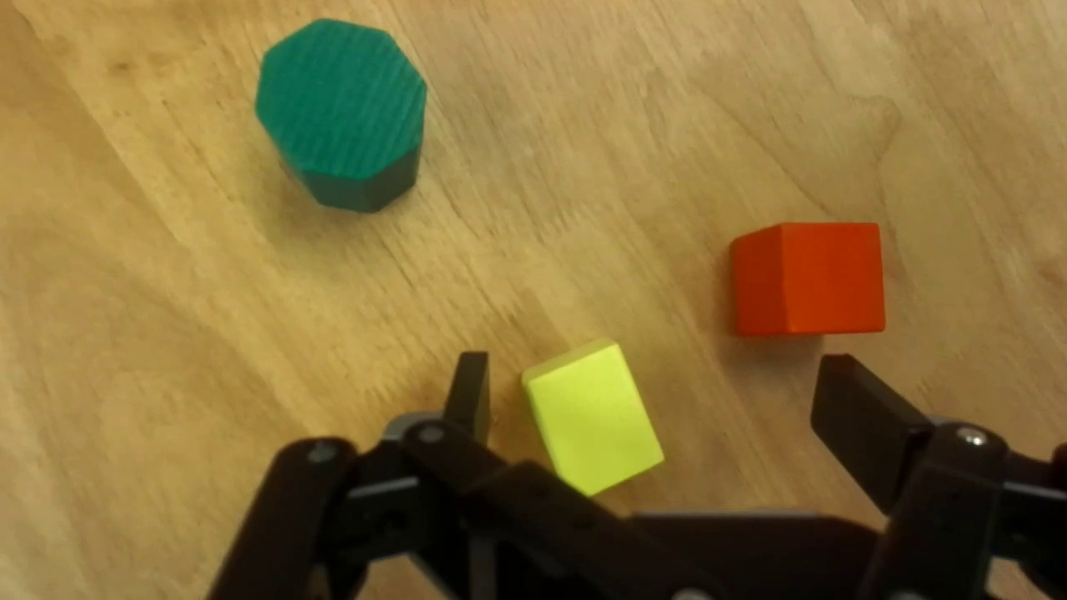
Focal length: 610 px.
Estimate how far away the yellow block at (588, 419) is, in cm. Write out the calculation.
True span ≈ 2.8 cm
Opposite edges: (542, 439), (641, 398)
Span in the image = √((641 − 542)² + (439 − 398)²) = 107 px
Distance = focal length × true span ÷ span in the image = 610 × 2.8 ÷ 107 = 16.0 cm
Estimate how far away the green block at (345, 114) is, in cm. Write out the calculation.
True span ≈ 3.7 cm
Opposite edges: (283, 158), (413, 67)
Span in the image = √((413 − 283)² + (158 − 67)²) = 159 px
Distance = focal length × true span ÷ span in the image = 610 × 3.7 ÷ 159 = 14.2 cm
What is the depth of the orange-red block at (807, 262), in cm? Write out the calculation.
True span ≈ 3.2 cm
Opposite edges: (806, 223), (809, 334)
Span in the image = √((809 − 806)² + (334 − 223)²) = 111 px
Distance = focal length × true span ÷ span in the image = 610 × 3.2 ÷ 111 = 17.6 cm
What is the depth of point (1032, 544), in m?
0.113
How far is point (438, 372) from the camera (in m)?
0.180
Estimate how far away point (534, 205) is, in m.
0.189
